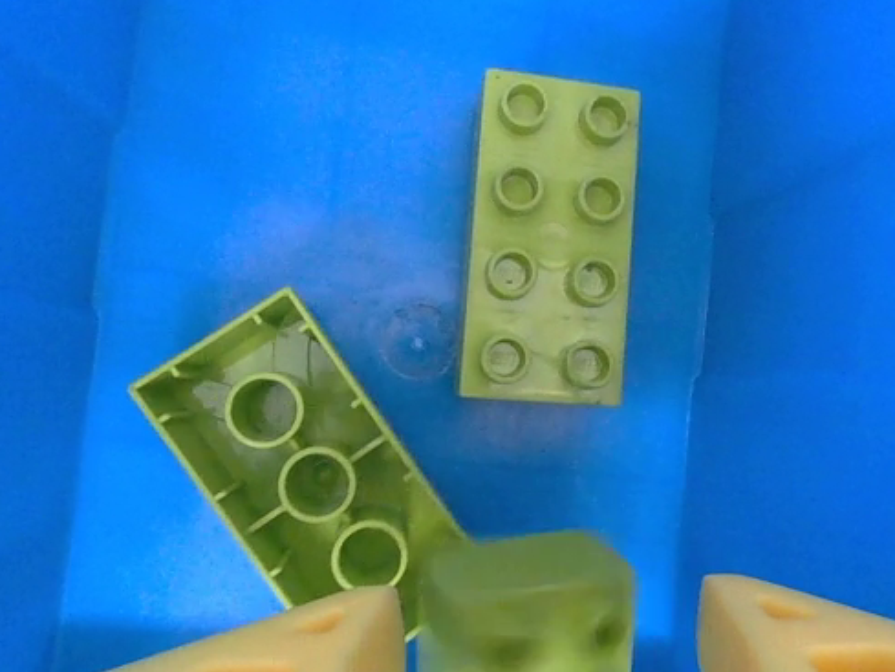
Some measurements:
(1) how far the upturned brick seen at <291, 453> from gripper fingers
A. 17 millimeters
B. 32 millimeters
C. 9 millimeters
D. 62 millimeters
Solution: D
